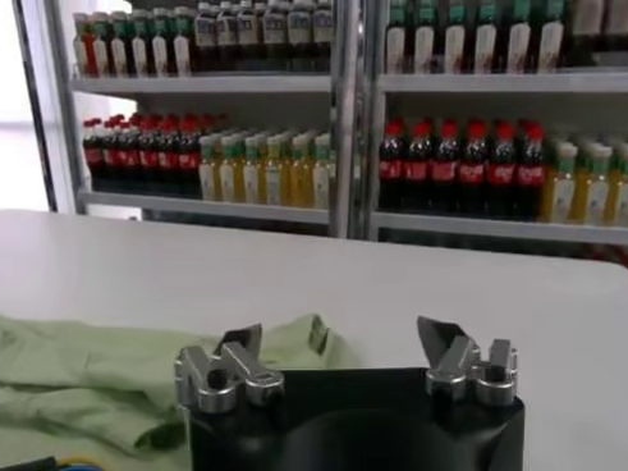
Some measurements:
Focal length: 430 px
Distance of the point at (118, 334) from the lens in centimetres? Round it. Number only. 41
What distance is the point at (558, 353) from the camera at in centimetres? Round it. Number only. 40
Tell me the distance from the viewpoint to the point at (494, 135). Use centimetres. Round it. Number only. 109
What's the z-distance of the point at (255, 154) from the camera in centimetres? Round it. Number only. 125
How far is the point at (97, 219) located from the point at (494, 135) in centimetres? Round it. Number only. 95
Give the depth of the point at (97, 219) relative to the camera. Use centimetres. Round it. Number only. 85
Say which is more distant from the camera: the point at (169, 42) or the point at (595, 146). point at (169, 42)
